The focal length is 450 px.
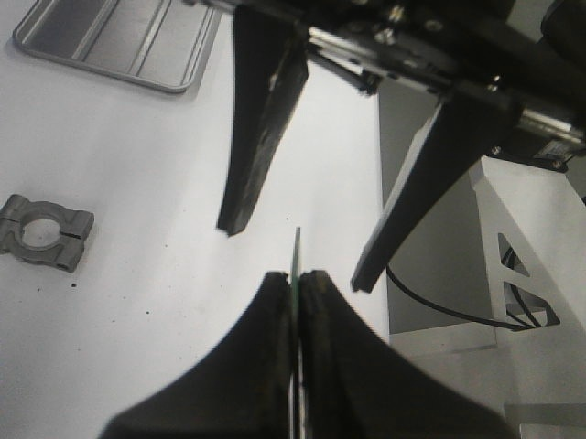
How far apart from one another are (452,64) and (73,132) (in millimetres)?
295

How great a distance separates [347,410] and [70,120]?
349mm

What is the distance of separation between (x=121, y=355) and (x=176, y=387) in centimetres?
22.7

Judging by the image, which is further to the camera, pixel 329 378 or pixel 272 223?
pixel 272 223

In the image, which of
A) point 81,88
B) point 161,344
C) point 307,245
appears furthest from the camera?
point 81,88

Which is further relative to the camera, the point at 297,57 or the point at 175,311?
the point at 175,311

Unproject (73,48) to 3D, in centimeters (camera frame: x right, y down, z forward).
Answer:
(-18.8, -12.9, 38.7)

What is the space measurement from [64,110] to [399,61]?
0.296m

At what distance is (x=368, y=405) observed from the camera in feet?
0.199

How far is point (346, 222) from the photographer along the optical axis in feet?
1.204

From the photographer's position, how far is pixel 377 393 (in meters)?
0.064

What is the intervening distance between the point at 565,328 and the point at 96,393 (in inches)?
14.66

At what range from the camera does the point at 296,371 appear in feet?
0.340

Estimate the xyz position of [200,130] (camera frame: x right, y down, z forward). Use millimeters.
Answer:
(-79, -58, 379)

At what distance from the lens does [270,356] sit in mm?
78

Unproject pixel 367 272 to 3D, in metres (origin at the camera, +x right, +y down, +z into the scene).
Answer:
(0.025, 0.024, 0.150)

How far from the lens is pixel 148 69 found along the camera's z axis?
398 mm

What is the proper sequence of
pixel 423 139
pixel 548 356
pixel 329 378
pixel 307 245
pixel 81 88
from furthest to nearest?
pixel 548 356, pixel 81 88, pixel 307 245, pixel 423 139, pixel 329 378

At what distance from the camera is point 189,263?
1.018 feet

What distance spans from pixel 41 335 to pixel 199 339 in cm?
9.0

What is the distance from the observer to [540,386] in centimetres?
40.4

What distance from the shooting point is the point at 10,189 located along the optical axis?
0.305 meters

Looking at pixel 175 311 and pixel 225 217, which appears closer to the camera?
pixel 225 217
